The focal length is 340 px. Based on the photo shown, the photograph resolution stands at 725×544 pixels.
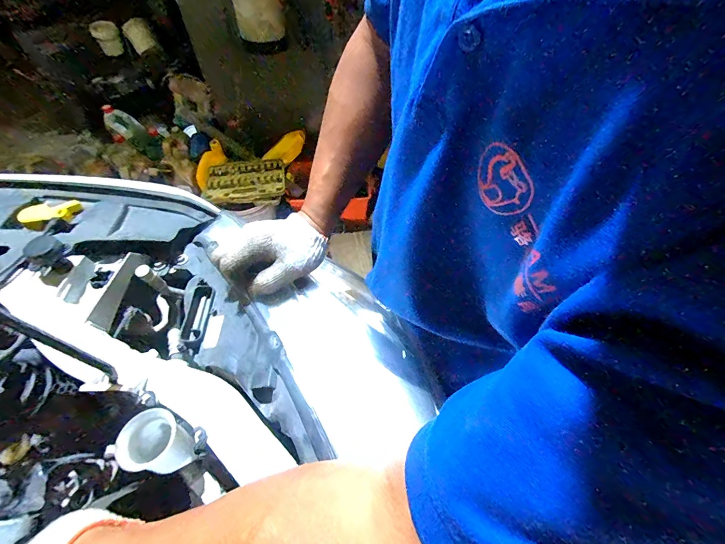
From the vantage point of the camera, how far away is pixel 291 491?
21.6 cm

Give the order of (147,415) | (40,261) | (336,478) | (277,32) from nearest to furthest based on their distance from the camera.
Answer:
(336,478)
(147,415)
(40,261)
(277,32)

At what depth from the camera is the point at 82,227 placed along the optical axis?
0.476 meters

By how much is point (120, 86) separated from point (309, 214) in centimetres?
203.2

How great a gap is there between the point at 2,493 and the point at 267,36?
1.619m

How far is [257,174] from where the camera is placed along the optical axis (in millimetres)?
1436

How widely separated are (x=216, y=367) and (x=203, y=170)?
1.414 m

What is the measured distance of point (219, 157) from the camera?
1.606m

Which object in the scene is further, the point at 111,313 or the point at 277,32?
the point at 277,32

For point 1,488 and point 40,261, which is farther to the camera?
point 40,261

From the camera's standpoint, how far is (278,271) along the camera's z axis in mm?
377

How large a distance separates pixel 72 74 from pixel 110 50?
0.210 m

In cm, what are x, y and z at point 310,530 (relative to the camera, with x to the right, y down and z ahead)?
(-2.9, 14.4, 18.7)

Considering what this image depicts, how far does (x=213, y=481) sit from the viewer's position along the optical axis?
354mm

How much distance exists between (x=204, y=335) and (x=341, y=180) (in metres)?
0.250

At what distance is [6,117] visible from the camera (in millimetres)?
1525

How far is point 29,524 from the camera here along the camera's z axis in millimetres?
312

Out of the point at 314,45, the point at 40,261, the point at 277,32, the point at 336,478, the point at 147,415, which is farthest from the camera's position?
the point at 314,45

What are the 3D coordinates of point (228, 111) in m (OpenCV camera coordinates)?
(-0.682, -0.813, 1.707)

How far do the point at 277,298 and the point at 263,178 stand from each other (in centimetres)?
116.3

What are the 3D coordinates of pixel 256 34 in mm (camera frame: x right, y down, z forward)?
(-436, -972, 1373)

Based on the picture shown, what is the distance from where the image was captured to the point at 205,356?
38.8 centimetres

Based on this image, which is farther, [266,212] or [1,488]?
[266,212]
